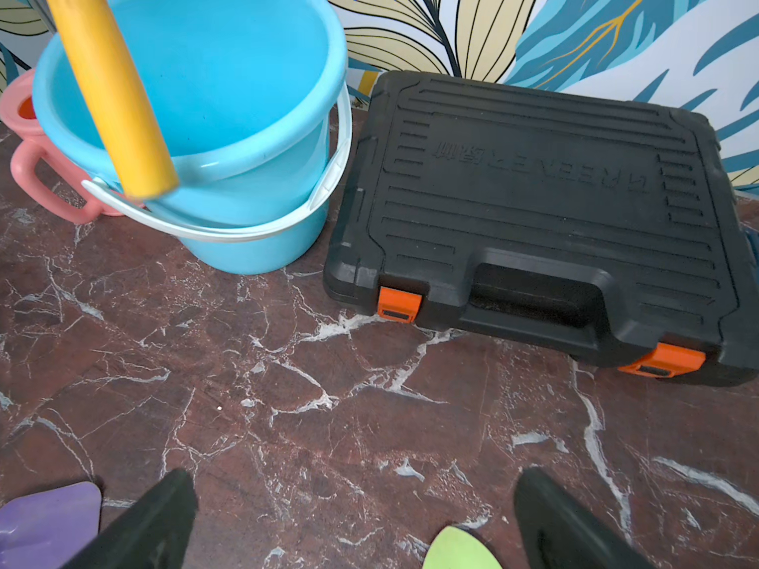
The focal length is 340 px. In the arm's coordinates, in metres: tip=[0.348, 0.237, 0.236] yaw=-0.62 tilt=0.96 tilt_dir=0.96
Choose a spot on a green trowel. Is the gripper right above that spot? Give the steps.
Green trowel: at (463, 564)
Spot straight below the gripper: (356, 488)
Gap right in the image ~ 0.085 m
Gap up in the image ~ -0.048 m
Image right, in the arm's axes = (cos(yaw), sin(yaw)) = (cos(-0.62), sin(-0.62)) = (0.814, -0.581)
Image up, in the arm's axes = (-sin(yaw), cos(yaw)) = (0.581, 0.814)
Move = gap right * image right + gap up * image up = 0.085 * (0.814, -0.581) + (-0.048) * (0.581, 0.814) = (0.041, -0.088) m
Goal = tip + move = (0.348, 0.237) + (0.041, -0.088) = (0.389, 0.149) m
Distance to move = sqrt(0.041**2 + (-0.088)**2) = 0.097 m
Lined up (within 0.02 m)? 0.097 >= 0.02, so no
